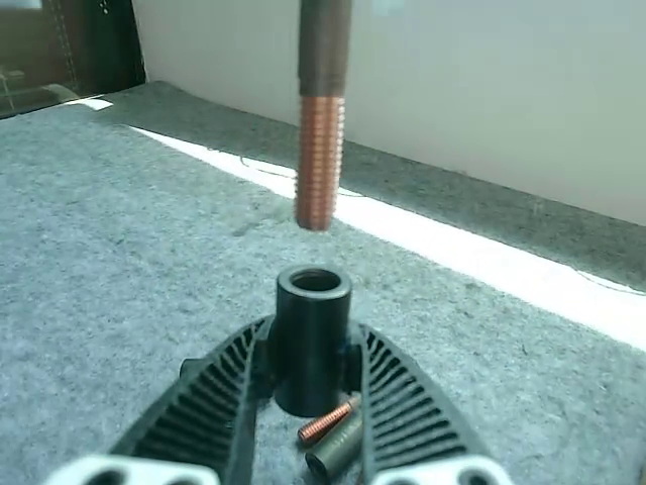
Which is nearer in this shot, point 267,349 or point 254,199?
point 267,349

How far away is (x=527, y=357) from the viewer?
0.918 feet

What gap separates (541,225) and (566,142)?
0.269 ft

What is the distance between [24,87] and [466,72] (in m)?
0.575

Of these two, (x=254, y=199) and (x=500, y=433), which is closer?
(x=500, y=433)

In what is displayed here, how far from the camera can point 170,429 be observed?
0.084 meters

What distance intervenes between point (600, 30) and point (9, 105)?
27.21 inches

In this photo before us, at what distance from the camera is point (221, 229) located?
15.11 inches

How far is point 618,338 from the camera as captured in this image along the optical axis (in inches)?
11.60

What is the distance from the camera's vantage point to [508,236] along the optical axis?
389 mm

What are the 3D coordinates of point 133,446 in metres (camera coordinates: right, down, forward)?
(-0.034, 0.034, 0.077)

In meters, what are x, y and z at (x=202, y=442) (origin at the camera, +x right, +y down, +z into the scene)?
(-0.024, 0.036, 0.083)

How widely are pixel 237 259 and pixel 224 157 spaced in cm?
19.3

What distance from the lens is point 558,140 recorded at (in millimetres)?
420

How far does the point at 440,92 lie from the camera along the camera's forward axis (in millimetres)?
464

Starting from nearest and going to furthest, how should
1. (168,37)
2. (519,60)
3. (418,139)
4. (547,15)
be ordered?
(547,15) < (519,60) < (418,139) < (168,37)

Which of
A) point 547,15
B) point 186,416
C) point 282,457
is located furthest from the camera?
point 547,15

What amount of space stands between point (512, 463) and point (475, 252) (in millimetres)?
180

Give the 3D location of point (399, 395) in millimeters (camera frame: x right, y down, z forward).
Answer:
(13, 31, 94)

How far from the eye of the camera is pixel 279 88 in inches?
22.83

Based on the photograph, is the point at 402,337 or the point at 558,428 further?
the point at 402,337

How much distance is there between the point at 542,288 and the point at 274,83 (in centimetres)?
41.2

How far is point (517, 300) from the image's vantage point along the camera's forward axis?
322mm
